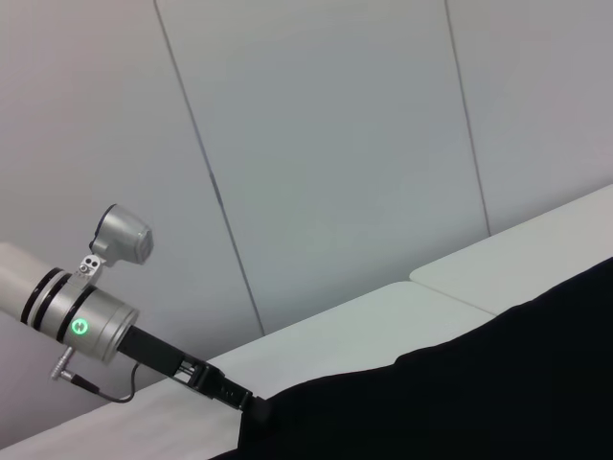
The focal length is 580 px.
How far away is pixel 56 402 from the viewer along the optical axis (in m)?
0.756

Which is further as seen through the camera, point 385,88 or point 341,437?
point 385,88

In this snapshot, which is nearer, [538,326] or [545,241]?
[538,326]

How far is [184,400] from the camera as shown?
67.6 centimetres

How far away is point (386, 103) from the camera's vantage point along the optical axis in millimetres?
827

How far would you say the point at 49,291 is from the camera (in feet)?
1.523

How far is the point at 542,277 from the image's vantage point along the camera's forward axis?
71.3 cm

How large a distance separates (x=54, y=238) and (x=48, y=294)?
11.53 inches

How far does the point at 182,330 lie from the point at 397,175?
0.379 m

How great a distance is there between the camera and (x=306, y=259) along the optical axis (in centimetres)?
84.3

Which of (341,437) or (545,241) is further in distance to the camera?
(545,241)

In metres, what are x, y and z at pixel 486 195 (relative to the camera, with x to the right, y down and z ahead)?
(0.272, -0.057, 0.912)

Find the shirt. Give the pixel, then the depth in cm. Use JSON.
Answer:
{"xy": [460, 403], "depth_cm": 51.4}

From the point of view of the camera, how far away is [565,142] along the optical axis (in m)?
0.934

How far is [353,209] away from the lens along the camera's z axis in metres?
0.849

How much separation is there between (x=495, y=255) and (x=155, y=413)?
49.5 centimetres

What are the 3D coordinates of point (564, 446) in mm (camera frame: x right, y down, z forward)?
(186, 158, 432)

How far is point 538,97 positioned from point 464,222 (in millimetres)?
222
